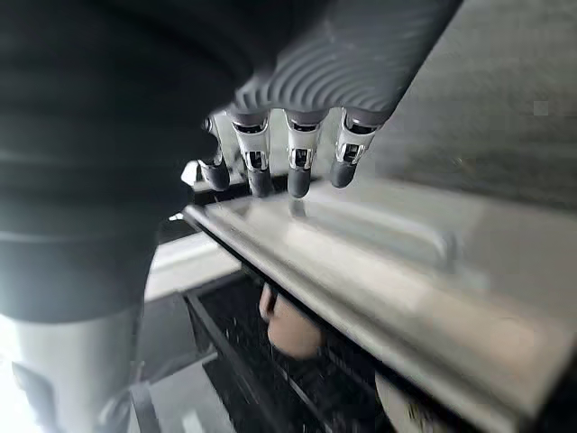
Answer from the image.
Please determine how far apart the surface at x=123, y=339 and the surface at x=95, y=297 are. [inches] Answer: 0.6in
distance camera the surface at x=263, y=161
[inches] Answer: 6.4in
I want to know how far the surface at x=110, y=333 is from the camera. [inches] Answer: 2.7in
